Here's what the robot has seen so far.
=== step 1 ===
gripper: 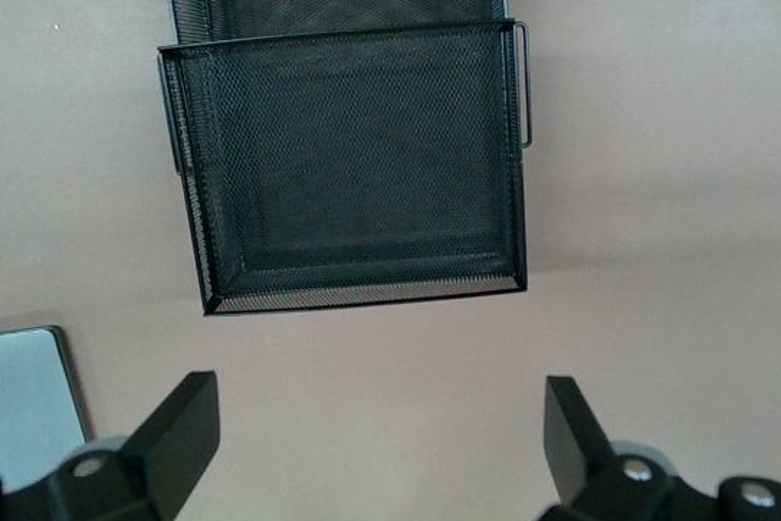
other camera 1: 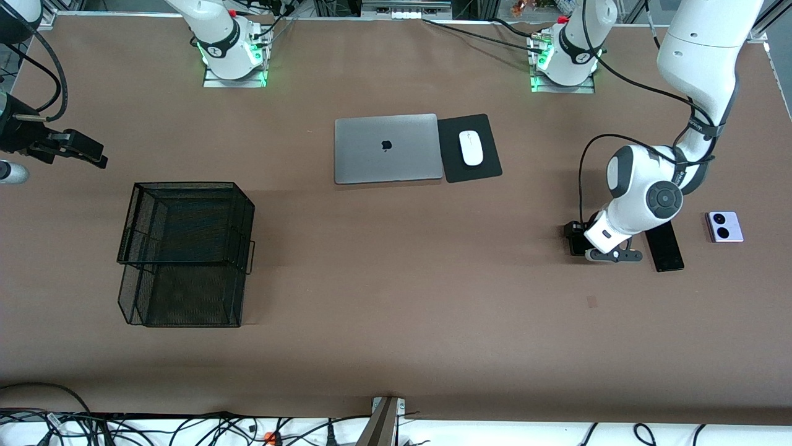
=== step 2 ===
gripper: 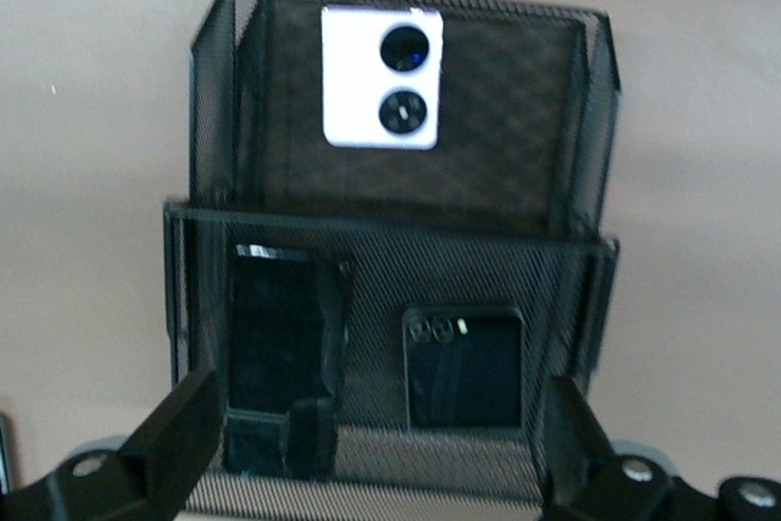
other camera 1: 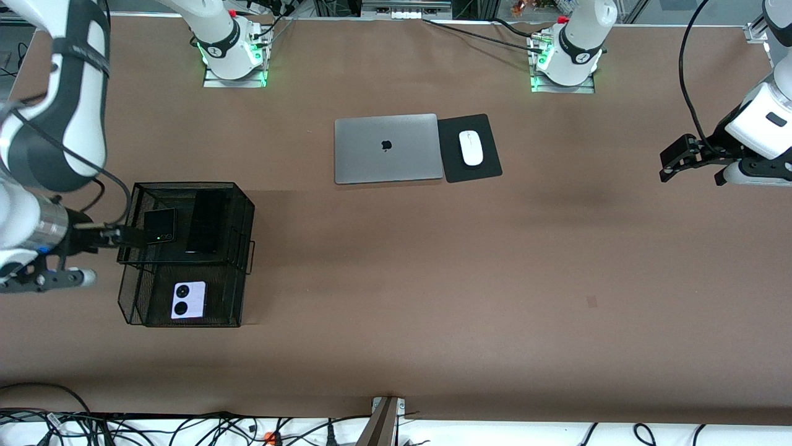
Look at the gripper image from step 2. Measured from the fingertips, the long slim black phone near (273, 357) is 29.9 cm away.
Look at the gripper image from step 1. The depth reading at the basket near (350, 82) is 53.0 cm.
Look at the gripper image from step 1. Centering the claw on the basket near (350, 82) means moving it 5.5 cm to the left and 11.5 cm up.
